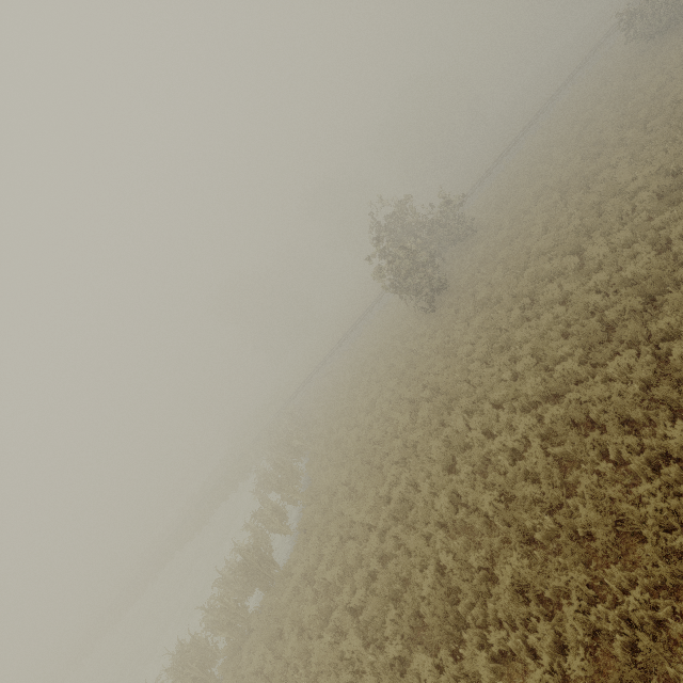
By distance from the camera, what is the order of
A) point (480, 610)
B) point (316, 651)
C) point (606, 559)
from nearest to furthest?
point (606, 559) → point (480, 610) → point (316, 651)

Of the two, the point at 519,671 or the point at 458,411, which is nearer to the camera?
the point at 519,671

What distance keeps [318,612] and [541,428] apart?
29.6 ft

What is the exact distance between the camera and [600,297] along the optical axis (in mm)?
10062

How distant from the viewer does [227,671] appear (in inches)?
505

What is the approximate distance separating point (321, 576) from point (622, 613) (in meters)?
9.23

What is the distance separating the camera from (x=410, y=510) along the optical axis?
11.2 meters

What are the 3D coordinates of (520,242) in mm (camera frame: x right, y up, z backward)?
(8980, 4959, -17156)

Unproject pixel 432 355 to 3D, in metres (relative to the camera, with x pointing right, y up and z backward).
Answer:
(4.57, -0.72, -17.09)

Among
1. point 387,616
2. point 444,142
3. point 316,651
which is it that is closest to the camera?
point 387,616

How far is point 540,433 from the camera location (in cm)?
895

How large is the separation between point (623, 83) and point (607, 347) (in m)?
21.2

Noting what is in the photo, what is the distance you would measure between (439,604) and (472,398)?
6.25 m

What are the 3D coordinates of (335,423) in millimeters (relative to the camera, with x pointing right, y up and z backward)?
(-364, -5058, -21156)

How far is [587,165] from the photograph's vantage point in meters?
16.6

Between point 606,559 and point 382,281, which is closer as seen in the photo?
point 606,559

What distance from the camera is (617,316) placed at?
30.8ft

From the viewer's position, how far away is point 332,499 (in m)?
15.3

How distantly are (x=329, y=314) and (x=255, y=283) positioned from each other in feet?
49.4

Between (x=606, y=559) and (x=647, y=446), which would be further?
(x=647, y=446)

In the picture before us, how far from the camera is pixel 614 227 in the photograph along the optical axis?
12.2 meters
